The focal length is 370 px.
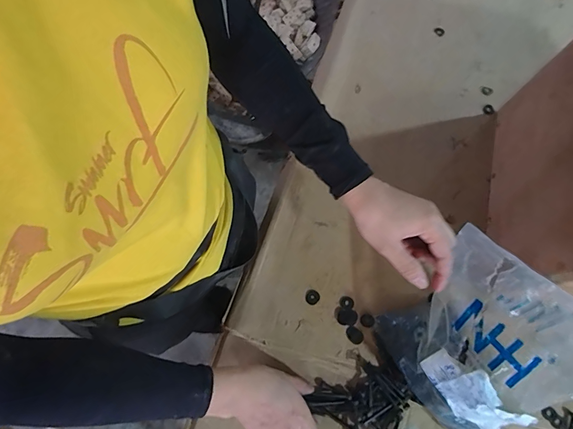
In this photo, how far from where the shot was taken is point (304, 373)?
1.703 feet

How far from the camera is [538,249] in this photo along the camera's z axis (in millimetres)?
458

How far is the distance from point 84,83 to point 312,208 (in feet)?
1.422

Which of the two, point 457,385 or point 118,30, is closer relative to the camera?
point 118,30

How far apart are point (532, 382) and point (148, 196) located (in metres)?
0.443

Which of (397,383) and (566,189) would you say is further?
(397,383)

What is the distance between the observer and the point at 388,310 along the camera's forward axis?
0.545m

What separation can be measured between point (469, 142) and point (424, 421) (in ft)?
1.436

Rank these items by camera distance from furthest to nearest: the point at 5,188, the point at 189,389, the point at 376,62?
the point at 376,62 → the point at 189,389 → the point at 5,188

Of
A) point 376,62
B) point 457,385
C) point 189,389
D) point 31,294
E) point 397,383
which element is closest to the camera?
point 31,294

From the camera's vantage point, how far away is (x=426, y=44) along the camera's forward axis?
2.220 ft

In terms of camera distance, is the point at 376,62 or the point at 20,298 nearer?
the point at 20,298

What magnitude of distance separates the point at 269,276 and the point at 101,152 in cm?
38.4

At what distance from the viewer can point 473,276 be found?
458 millimetres

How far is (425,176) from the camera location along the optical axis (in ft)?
2.016

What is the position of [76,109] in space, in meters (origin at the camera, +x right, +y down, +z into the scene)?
(-0.104, -0.052, 0.181)

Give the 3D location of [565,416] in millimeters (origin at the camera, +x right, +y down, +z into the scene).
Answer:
(383, 277, 515)

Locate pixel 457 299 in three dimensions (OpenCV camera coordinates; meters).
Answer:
(0.211, 0.105, 0.462)

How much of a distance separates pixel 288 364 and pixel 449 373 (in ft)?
0.682

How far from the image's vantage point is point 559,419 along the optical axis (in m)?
0.515

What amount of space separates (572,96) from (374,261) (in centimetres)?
32.6

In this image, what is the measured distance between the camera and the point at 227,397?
410mm

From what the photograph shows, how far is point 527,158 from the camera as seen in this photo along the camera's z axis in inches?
19.80
